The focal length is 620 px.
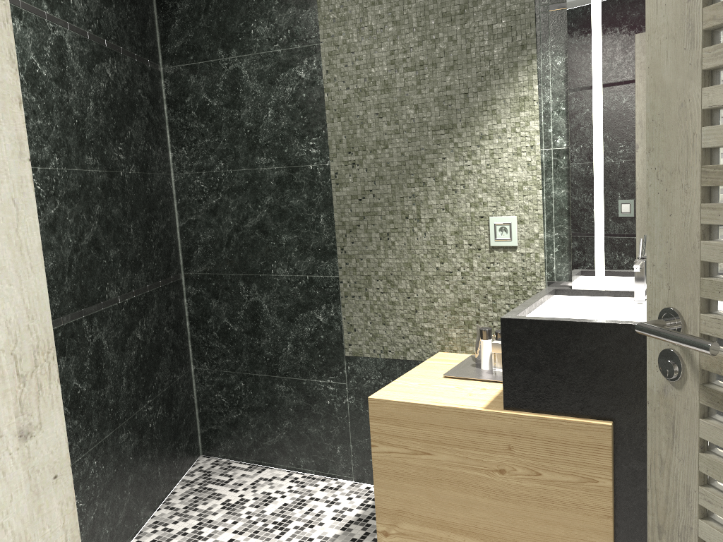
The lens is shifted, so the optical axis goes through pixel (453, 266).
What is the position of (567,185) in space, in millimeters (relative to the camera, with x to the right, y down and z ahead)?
(467, -332, 2543)

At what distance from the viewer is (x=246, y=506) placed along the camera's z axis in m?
2.99

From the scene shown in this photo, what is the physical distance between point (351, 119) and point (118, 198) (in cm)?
110

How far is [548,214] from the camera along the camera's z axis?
8.50 ft

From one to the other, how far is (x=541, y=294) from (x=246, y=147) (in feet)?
5.70

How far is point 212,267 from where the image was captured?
3369 mm

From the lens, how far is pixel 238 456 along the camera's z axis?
137 inches

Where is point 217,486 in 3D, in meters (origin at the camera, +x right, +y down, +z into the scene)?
(-1.23, 1.15, 3.21)

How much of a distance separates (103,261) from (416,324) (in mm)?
1372

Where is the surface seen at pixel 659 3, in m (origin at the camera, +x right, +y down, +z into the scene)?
(0.38, -0.48, 1.13)

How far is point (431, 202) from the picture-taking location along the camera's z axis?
9.16 ft

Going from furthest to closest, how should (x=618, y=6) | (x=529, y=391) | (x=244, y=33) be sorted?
(x=244, y=33) > (x=618, y=6) > (x=529, y=391)

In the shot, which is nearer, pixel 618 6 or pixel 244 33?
pixel 618 6

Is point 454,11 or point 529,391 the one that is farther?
point 454,11

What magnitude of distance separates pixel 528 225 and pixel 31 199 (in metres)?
2.30

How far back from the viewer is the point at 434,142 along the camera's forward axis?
9.01 ft

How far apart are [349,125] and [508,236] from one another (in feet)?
3.05

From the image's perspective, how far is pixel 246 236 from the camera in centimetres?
325

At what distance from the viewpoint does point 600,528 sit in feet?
6.60

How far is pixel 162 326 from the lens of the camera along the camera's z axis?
3.17m

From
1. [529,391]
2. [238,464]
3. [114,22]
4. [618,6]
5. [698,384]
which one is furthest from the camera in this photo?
[238,464]

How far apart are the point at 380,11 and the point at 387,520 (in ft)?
7.05

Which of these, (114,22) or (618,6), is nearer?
(618,6)
